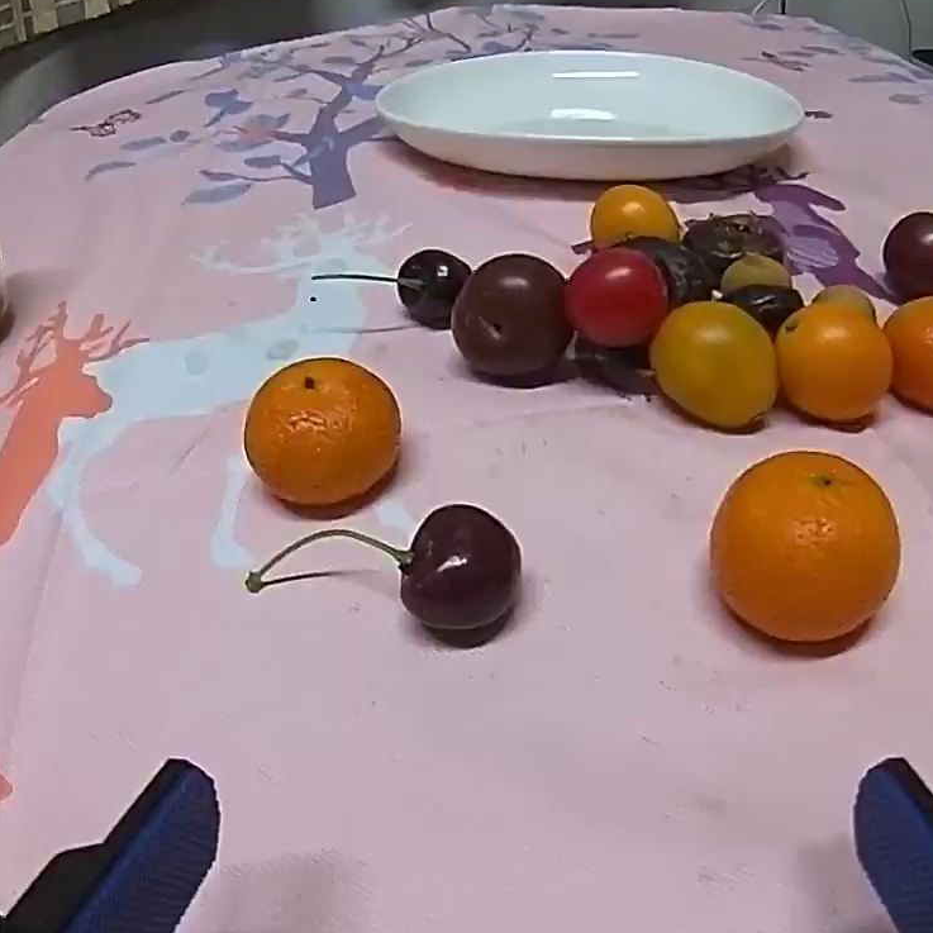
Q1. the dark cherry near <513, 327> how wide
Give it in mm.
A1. Roughly 36 mm

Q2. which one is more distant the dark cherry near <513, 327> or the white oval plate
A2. The white oval plate

